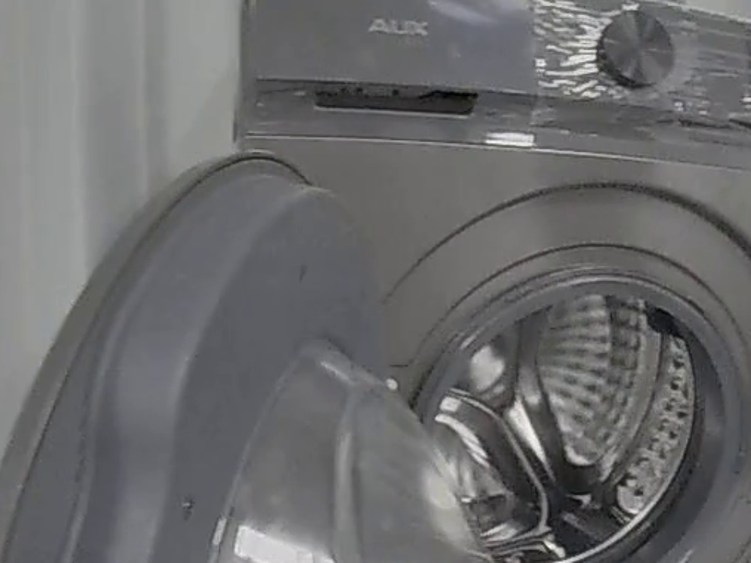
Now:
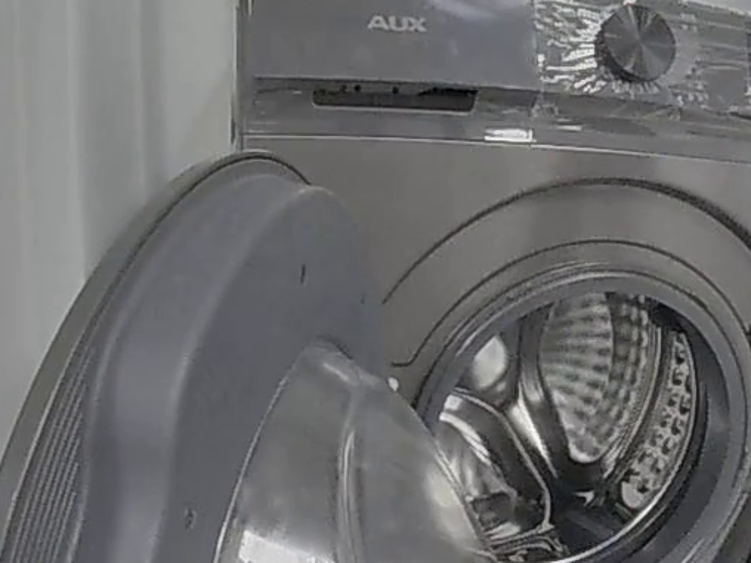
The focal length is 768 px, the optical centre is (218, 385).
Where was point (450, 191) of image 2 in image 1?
[450, 193]
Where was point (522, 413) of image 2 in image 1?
[520, 415]
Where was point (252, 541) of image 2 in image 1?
[249, 537]
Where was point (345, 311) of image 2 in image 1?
[343, 311]
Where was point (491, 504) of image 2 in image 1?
[488, 506]
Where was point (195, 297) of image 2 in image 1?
[196, 297]
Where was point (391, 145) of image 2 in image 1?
[391, 148]
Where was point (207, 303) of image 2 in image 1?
[208, 303]
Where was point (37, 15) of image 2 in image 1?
[41, 14]
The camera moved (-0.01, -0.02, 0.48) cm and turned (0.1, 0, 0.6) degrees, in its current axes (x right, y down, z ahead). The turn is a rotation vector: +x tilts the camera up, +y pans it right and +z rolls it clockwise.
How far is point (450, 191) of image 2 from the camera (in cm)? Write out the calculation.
Match in image 1: (450, 193)
Lens distortion: too large to triangulate
Depth by eye ~ 55.7 cm
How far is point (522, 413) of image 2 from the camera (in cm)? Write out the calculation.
Match in image 1: (520, 415)
Lens distortion: too large to triangulate
Depth by eye ~ 92.1 cm
